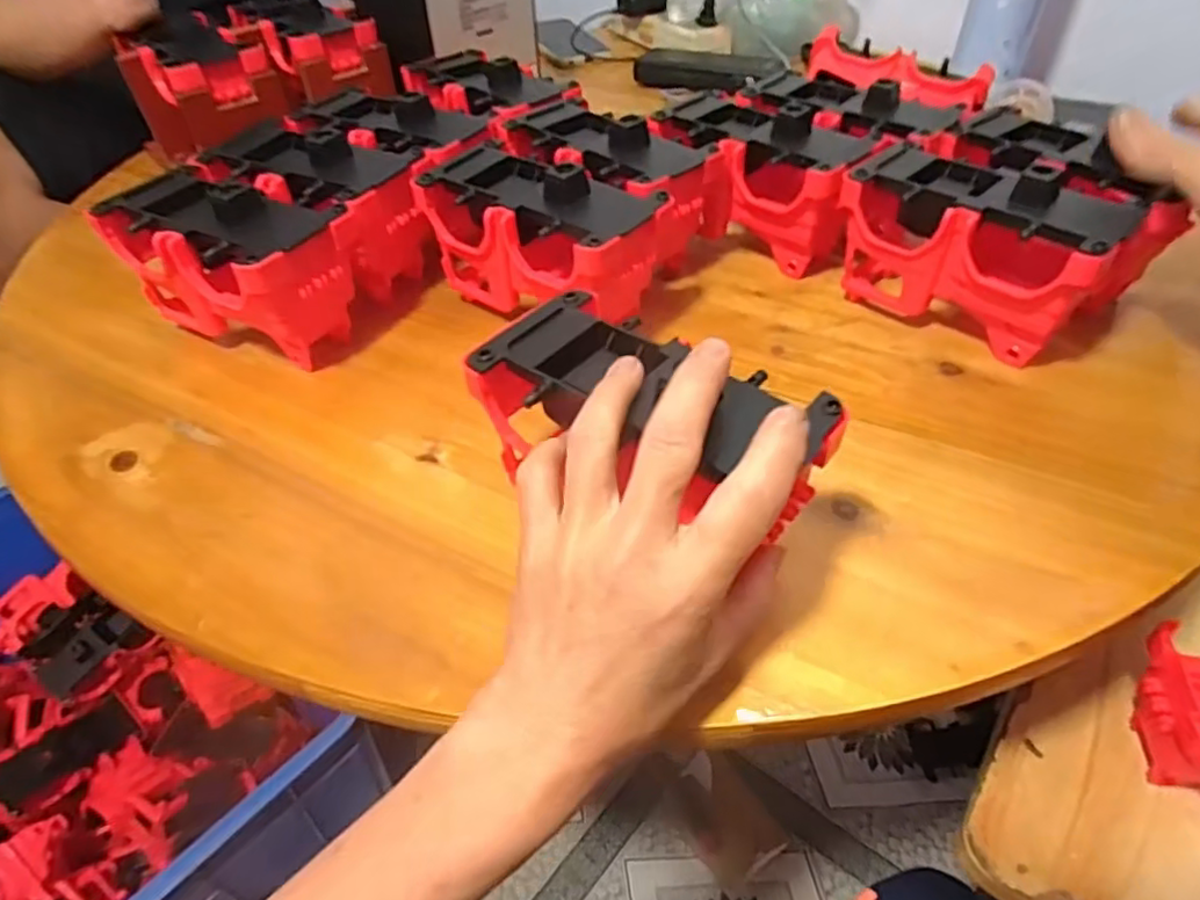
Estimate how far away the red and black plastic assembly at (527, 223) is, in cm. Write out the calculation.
Opposite edges: (414, 196), (659, 257)
Physical span ≈ 15.9 cm
Span in pixels = sqrt((659 - 414)^2 + (257 - 196)^2) = 252 px
Focal length ≈ 710 px
Depth = focal length * physical span / span in pixels = 710 * 15.9 / 252 = 44.8 cm
